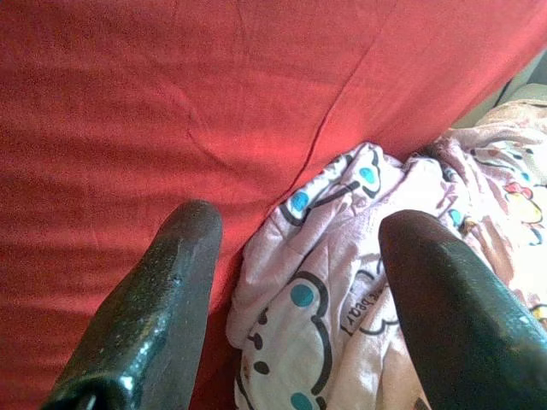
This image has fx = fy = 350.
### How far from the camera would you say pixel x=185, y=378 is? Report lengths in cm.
7.0

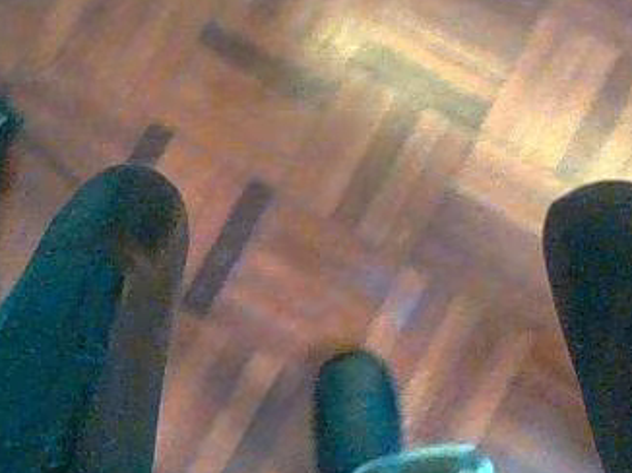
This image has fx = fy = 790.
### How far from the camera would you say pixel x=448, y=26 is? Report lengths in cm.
66.3

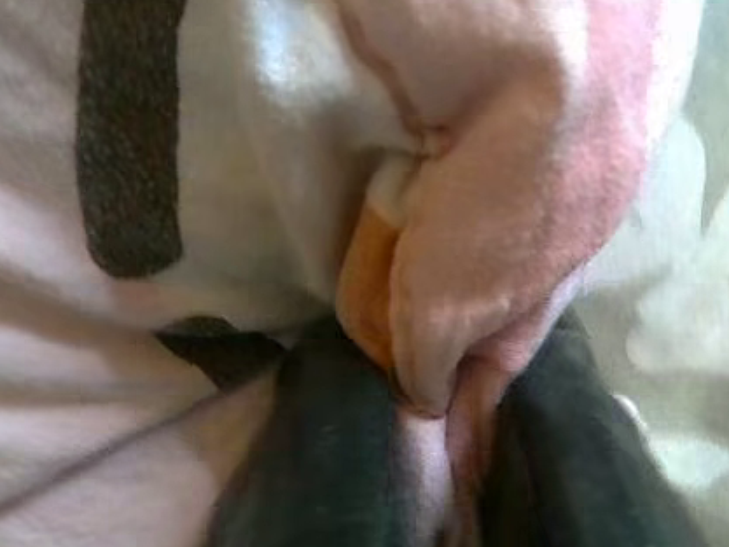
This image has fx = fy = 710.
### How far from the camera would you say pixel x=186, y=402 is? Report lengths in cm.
8.9

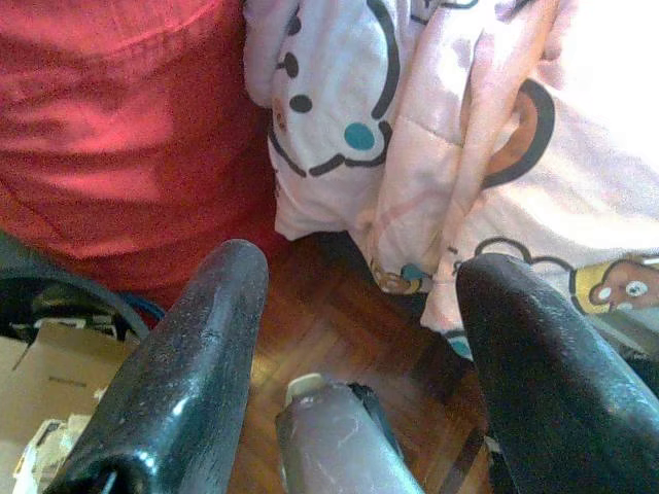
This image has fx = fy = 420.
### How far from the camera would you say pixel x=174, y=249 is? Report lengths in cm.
47.7

